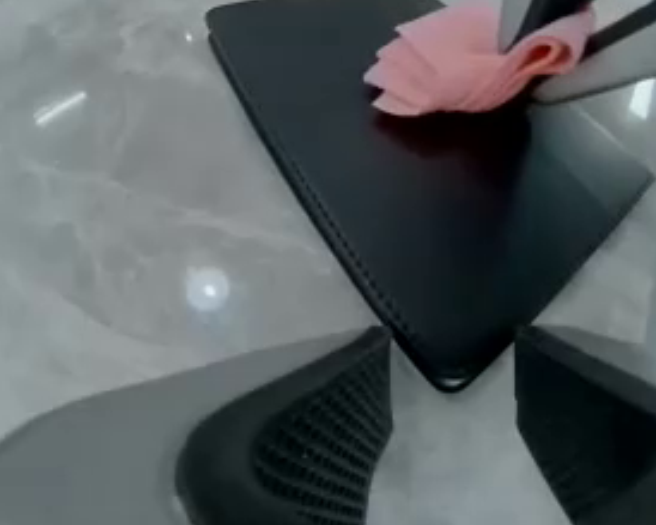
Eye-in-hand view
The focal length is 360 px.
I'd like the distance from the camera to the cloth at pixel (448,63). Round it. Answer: Looks like 0.13 m.
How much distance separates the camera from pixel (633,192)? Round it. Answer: 0.12 m from the camera.
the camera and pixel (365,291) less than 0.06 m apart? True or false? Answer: False.
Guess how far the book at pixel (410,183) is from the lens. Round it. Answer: The camera is 0.14 m from the book at pixel (410,183).
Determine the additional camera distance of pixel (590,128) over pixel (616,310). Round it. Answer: That's about 0.02 m.
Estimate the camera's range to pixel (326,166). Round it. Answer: Depth: 0.14 m.
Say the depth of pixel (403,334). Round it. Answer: Around 0.11 m.
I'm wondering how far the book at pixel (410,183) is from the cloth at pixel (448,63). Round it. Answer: 0.05 m
